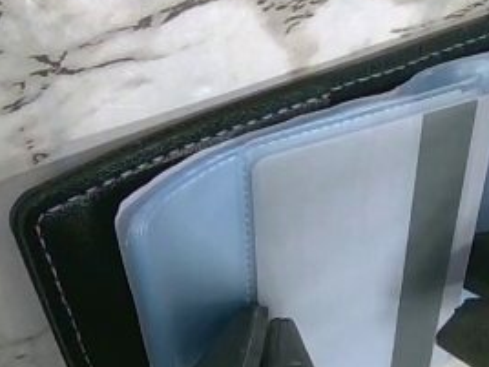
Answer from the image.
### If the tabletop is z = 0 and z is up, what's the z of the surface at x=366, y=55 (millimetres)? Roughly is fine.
0 millimetres

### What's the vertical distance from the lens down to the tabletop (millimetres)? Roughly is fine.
97 millimetres

